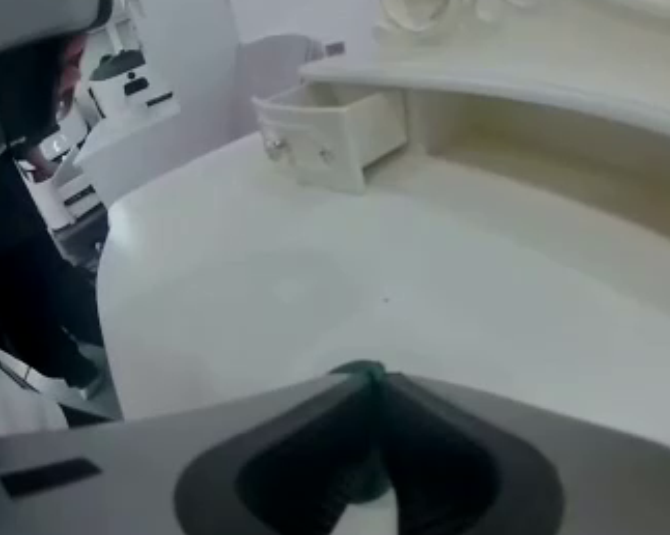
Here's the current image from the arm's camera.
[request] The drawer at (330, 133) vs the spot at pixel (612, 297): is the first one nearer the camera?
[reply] no
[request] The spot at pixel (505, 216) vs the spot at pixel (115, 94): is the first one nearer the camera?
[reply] yes
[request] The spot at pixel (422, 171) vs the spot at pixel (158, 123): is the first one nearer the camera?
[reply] yes
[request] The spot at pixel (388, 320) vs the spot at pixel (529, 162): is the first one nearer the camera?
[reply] yes
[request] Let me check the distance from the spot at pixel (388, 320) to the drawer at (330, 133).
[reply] approx. 0.154 meters
